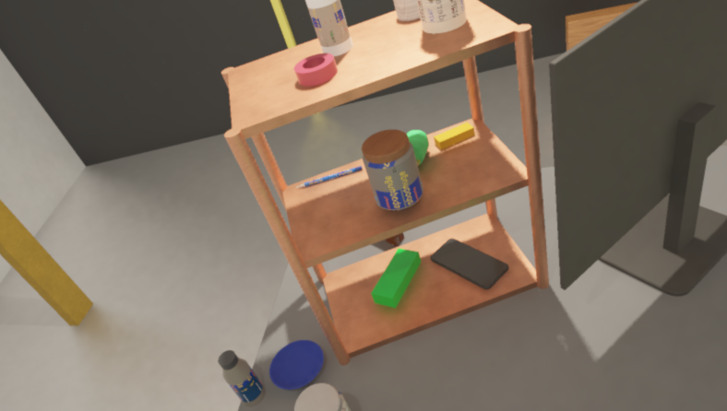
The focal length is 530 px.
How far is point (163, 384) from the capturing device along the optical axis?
2.084m

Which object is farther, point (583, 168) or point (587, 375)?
point (587, 375)

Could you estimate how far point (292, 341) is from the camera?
1.011 metres

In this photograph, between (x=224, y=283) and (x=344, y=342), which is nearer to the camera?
(x=344, y=342)

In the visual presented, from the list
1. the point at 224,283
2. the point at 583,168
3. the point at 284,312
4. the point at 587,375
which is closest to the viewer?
the point at 583,168

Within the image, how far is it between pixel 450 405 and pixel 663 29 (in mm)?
610

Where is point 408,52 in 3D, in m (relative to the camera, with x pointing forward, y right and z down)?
(0.697, 0.059, -0.203)

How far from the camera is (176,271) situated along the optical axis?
262.0 cm

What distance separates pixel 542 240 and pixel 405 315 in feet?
0.922

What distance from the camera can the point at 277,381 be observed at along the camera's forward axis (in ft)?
3.056

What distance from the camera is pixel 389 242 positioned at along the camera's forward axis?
1.147 meters

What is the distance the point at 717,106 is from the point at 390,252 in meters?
0.632

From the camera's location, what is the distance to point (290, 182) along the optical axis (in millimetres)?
2965

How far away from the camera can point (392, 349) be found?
36.83 inches

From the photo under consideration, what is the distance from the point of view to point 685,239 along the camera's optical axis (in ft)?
2.994

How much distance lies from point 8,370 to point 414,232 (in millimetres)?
2216

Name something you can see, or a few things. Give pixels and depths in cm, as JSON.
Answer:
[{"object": "monitor", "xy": [652, 134], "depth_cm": 74.5}, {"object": "bottle", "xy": [242, 379], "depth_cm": 87.8}, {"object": "jar", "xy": [323, 408], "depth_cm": 76.7}, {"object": "bowl", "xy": [296, 364], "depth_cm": 96.2}]

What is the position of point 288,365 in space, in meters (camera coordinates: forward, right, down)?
(0.965, -0.138, 0.293)
